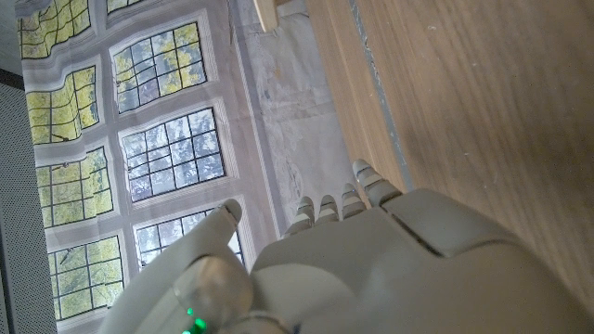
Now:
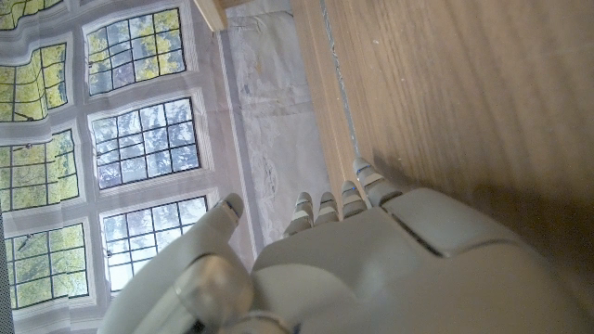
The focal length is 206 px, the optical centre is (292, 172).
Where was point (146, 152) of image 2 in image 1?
[173, 164]
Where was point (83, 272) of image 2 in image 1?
[121, 282]
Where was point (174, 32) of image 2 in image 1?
[194, 44]
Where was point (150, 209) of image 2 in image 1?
[180, 219]
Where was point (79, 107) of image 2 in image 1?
[109, 125]
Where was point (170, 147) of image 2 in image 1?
[195, 158]
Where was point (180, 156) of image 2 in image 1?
[205, 165]
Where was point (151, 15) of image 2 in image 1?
[172, 31]
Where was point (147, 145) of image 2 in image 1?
[174, 157]
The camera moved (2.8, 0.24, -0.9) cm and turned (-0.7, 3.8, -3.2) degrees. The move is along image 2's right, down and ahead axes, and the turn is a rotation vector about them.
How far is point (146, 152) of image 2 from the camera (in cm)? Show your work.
In image 1: (173, 164)
Lens distortion: small
With the camera's turn undone = (173, 164) rotated by (0.7, -3.8, 3.2) degrees = (155, 154)
Parallax in x = 155 - 146 = 9 px, too small to triangulate
Estimated depth ≈ 52.0 cm
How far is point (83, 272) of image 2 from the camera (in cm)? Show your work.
In image 1: (121, 282)
Lens distortion: small, but non-square pixels can throw off triangulation
Estimated depth ≈ 52.7 cm
